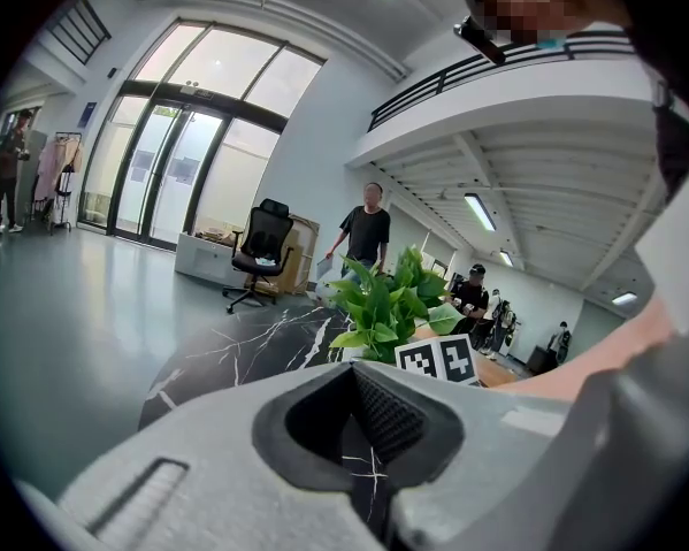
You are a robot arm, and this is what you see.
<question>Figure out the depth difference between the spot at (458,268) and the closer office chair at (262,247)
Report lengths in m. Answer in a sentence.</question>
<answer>The front-to-back separation from the office chair at (262,247) back to the spot at (458,268) is 2.88 m.</answer>
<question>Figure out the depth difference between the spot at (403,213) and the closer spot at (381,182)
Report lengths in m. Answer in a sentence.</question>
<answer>The front-to-back separation from the spot at (381,182) back to the spot at (403,213) is 0.63 m.</answer>
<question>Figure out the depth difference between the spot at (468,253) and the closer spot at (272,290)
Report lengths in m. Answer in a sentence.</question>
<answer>The front-to-back separation from the spot at (272,290) back to the spot at (468,253) is 2.62 m.</answer>
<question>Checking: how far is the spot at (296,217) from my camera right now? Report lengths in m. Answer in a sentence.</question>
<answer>Looking through the camera, the spot at (296,217) is about 2.70 m away.</answer>
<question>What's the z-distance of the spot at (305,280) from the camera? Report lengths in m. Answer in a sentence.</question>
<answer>The depth of the spot at (305,280) is 2.91 m.</answer>
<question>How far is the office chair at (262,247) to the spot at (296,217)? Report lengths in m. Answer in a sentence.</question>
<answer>A straight line from the office chair at (262,247) to the spot at (296,217) would be 0.94 m long.</answer>
